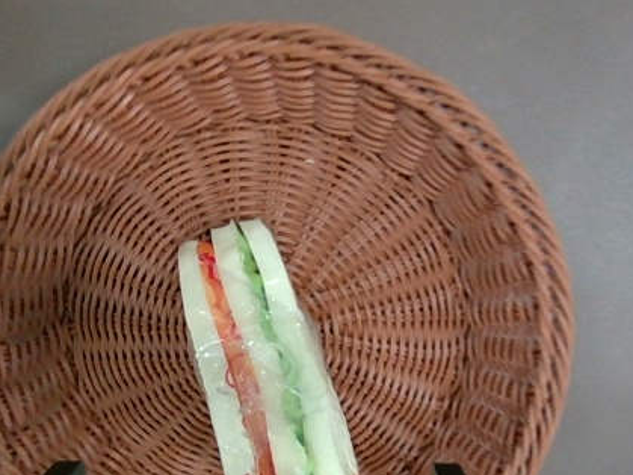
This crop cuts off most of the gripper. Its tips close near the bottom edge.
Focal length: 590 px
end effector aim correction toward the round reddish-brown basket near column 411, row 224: Right by 0.07 m and up by 0.06 m
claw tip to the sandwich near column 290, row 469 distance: 0.06 m
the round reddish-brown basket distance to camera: 0.30 m
